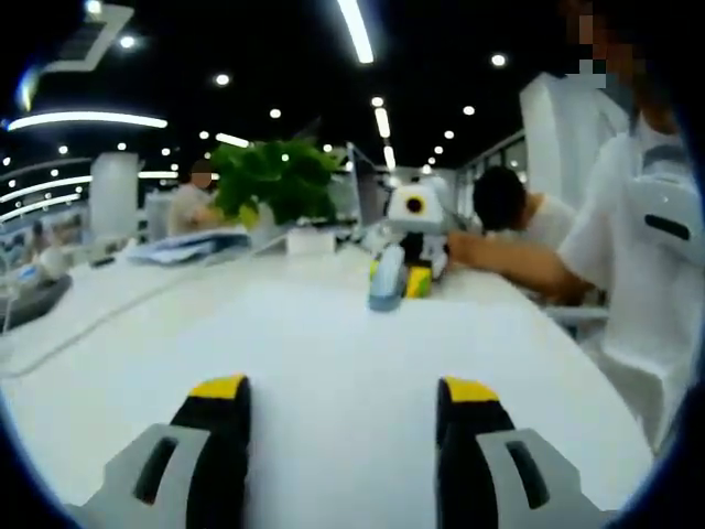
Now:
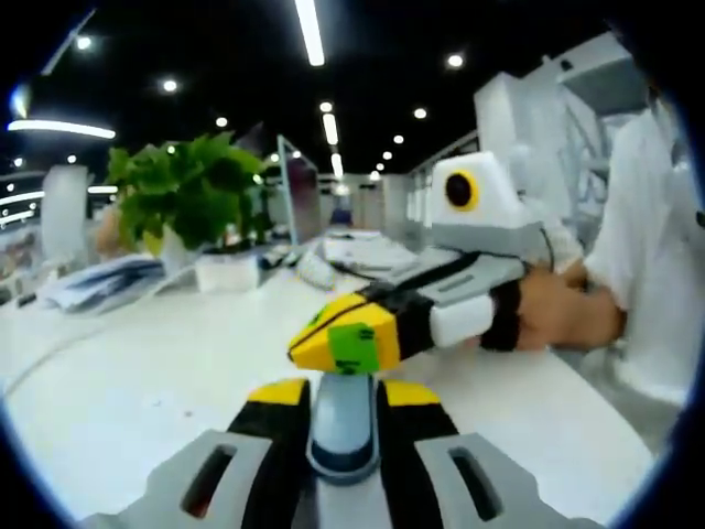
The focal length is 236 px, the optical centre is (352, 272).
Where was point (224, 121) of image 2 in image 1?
[277, 113]
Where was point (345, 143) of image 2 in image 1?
[397, 137]
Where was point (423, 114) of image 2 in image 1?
[472, 110]
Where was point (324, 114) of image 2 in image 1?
[376, 108]
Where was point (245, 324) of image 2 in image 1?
[332, 270]
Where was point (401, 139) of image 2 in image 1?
[451, 134]
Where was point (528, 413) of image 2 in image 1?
[498, 317]
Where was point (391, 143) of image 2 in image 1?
[442, 138]
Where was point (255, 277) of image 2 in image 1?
[332, 246]
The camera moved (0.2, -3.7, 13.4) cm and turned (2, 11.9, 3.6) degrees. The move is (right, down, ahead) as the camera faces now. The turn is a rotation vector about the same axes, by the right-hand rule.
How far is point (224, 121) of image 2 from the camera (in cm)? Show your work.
In image 1: (277, 113)
Lens distortion: too large to triangulate
Depth by eye ≈ 303.8 cm
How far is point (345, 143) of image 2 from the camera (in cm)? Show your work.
In image 1: (397, 137)
Lens distortion: too large to triangulate
Depth by eye ≈ 479.6 cm
